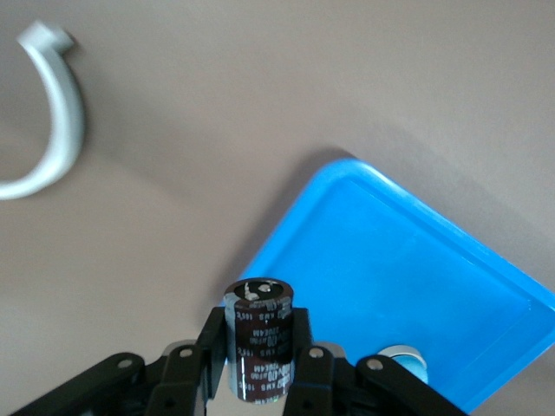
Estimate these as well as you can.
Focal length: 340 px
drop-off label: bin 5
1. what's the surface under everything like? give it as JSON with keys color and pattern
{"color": "greyish beige", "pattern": "plain"}
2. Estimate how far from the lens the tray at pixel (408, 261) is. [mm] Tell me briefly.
Roughly 356 mm from the viewpoint.
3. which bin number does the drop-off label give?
The label gives bin 5.
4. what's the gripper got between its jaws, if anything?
a dark brown capacitor
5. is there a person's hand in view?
no, none visible
